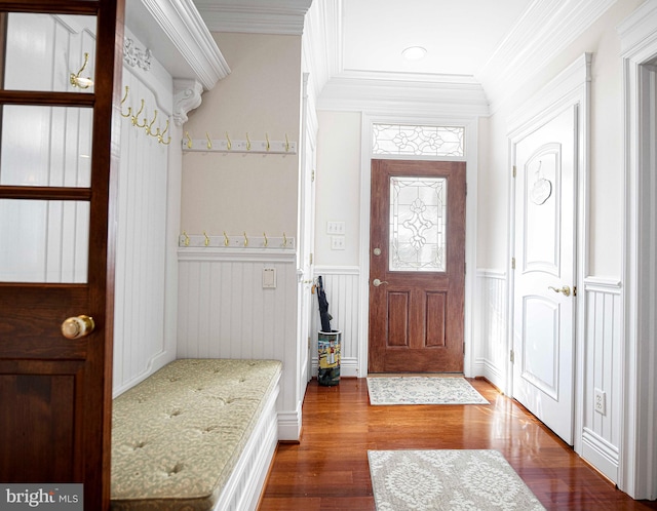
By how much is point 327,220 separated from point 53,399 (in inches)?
104

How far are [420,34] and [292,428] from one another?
270 centimetres

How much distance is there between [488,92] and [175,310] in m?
3.09

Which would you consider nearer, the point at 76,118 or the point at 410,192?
the point at 76,118

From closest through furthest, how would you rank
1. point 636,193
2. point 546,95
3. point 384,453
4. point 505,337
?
point 636,193
point 384,453
point 546,95
point 505,337

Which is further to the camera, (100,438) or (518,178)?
(518,178)

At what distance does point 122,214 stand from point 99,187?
71 cm

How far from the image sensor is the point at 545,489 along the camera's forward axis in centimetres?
177

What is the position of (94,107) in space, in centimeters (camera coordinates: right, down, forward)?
(-56, -36, 93)

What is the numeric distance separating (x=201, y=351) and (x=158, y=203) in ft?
2.72

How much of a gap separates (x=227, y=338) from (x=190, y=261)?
0.47 metres

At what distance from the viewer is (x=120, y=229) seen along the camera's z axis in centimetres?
155

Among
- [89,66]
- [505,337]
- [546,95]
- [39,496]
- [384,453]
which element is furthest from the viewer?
[505,337]

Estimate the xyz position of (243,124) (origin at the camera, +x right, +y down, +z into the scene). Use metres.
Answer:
(-0.47, -0.73, 2.14)

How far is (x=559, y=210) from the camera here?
2.36 meters

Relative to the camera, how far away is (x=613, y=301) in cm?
189

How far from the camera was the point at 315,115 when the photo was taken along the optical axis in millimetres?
3211

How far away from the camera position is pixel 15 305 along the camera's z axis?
0.92 meters

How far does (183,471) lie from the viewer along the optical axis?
3.34ft

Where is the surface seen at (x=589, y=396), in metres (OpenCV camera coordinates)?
(1.40, 0.76, 2.06)

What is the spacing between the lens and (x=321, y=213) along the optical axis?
3.38 metres

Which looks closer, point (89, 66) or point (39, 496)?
point (39, 496)

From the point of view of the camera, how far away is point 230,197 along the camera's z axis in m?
2.13
